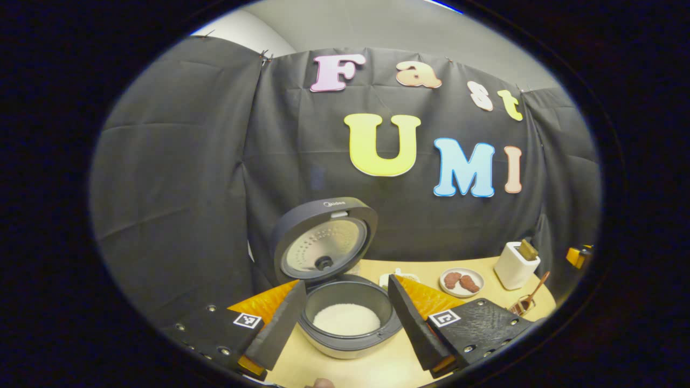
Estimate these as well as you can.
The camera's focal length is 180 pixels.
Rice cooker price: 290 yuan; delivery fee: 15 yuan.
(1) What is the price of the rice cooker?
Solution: 290 yuan
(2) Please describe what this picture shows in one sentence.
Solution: A fisheye view shows a two-jawed gripper in front of an open rice cooker on a light wooden table, with colorful letters on a black curtain behind it.
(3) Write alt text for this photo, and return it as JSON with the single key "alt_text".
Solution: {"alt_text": "Gripper jaws facing an open rice cooker on a table, with colorful letters on a black curtain in the background"}
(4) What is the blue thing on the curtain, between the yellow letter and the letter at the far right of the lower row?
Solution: It is a large letter M.
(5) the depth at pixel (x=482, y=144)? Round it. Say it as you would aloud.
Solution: sixty-five centimetres
